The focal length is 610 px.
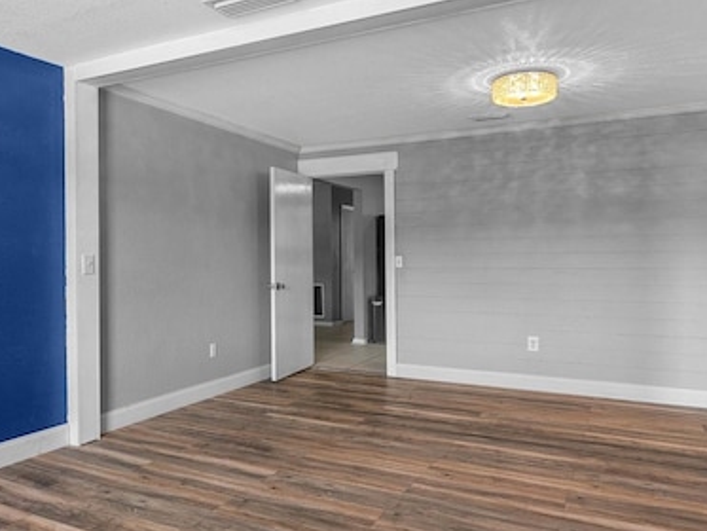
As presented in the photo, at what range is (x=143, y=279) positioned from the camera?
14.3 ft

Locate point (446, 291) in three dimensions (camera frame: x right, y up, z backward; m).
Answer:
(0.84, -0.24, -5.85)

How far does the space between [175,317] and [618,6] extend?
138 inches

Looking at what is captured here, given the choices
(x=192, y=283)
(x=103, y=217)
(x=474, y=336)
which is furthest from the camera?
(x=474, y=336)

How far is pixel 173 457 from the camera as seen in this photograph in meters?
3.50

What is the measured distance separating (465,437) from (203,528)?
1.97 metres

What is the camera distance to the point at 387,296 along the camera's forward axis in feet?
19.9

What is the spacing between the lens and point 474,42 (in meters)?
3.43

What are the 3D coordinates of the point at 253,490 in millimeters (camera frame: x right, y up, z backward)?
(-508, -1119, -3051)

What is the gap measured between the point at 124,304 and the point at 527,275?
11.2 feet

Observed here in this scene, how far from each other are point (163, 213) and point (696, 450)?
3.83m

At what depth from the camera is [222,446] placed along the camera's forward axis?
3.74m

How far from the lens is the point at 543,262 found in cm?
552

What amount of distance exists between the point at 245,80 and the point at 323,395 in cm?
262

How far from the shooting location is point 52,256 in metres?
3.59

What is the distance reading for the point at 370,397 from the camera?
5133 millimetres

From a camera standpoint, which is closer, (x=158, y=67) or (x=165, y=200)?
(x=158, y=67)

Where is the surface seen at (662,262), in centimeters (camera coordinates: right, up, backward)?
(242, 3, -515)

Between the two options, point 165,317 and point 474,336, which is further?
point 474,336

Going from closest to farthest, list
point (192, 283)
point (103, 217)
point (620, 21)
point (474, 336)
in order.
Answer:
point (620, 21), point (103, 217), point (192, 283), point (474, 336)

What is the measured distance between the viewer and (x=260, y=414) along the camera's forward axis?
4.52m

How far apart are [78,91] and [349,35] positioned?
1811 mm

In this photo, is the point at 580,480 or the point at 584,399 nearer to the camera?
the point at 580,480
